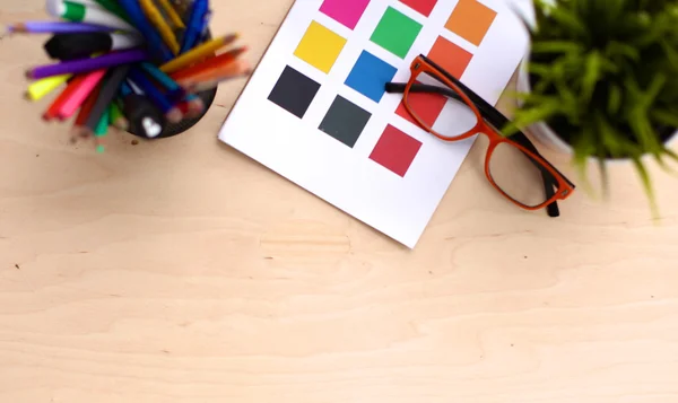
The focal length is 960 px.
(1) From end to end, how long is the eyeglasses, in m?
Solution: 0.155 meters
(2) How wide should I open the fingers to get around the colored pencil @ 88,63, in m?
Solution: 0.007 meters
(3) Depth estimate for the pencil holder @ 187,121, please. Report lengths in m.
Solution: 0.695 meters
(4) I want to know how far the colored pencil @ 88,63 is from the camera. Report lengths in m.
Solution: 0.600 meters
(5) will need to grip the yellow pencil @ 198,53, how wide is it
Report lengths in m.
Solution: 0.008 meters
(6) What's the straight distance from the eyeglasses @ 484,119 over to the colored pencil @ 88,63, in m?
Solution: 0.297 meters
